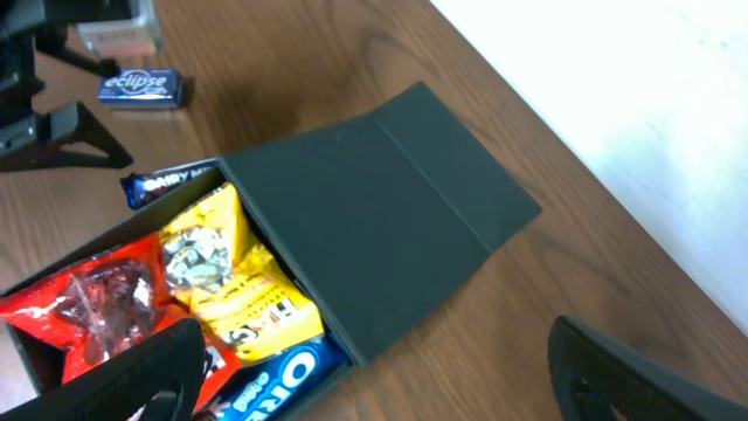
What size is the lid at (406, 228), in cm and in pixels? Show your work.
Physical size ≈ 20.2 cm
Opposite edges: (331, 126), (452, 291)
Size in pixels = sqrt((452 - 331)^2 + (291 - 126)^2) = 205 px
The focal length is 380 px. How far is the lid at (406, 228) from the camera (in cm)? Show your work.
Distance from the camera = focal length * physical size / size in pixels = 380 * 20.2 / 205 = 37.4 cm
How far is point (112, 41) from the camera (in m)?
0.232
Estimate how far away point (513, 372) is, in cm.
34.5
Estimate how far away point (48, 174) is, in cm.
38.3
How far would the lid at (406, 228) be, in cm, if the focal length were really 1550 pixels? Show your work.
Distance from the camera = focal length * physical size / size in pixels = 1550 * 20.2 / 205 = 152.7 cm
